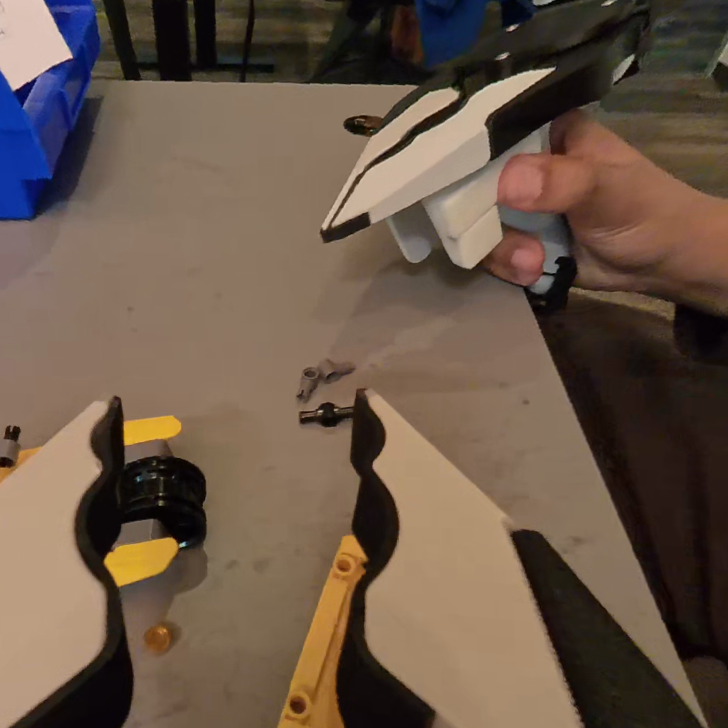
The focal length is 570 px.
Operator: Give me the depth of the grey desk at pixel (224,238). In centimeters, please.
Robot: about 33.2 cm
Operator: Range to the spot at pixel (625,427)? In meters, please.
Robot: about 0.295 m
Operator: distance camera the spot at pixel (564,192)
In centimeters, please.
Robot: about 27.0 cm
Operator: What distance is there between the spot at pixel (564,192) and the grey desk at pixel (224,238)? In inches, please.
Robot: about 6.7 in
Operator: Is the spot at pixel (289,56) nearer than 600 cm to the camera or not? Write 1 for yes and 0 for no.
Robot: 1
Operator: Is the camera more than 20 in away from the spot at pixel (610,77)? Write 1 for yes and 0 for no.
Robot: 0
